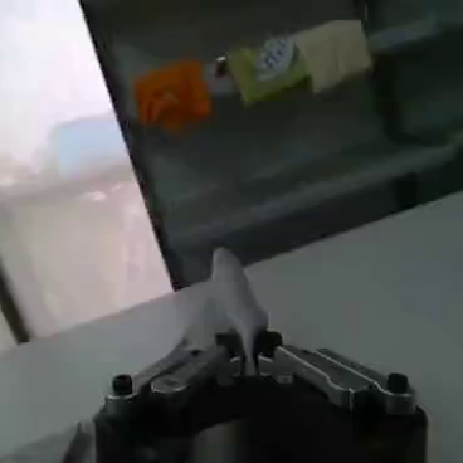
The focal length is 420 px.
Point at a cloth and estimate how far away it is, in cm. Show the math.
Pixel: (171, 92)
Opposite edges: (138, 106), (207, 90)
Apparent size = sqrt((207 - 138)**2 + (106 - 90)**2) = 71 px
True size ~ 18.3 cm
Depth = focal length * true size / apparent size = 420 * 18.3 / 71 = 108.3 cm
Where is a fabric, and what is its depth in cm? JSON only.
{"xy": [334, 45], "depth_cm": 110.9}
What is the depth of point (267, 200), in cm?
122.8
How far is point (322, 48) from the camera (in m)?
1.10
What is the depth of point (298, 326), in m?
0.44
